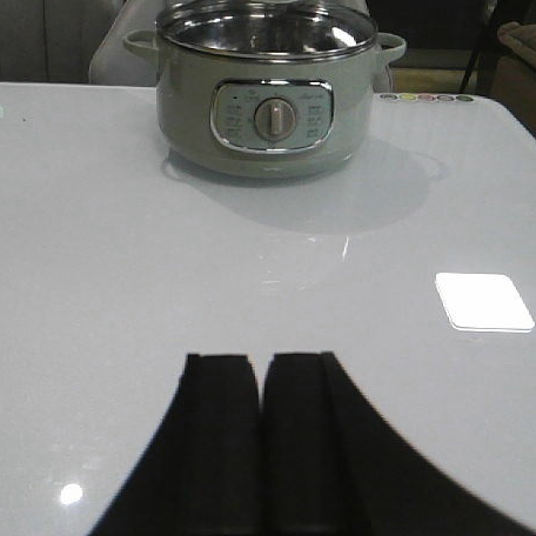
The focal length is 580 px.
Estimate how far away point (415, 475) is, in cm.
7.8
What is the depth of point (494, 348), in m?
0.426
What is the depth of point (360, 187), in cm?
62.5
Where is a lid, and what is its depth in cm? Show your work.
Pixel: (330, 33)
Endpoints: (158, 29), (376, 29)
Size in the image = 376 − 158 = 218 px
Physical size ≈ 22.9 cm
Distance from the camera = focal length × physical size / size in the image = 580 × 22.9 / 218 = 60.9 cm
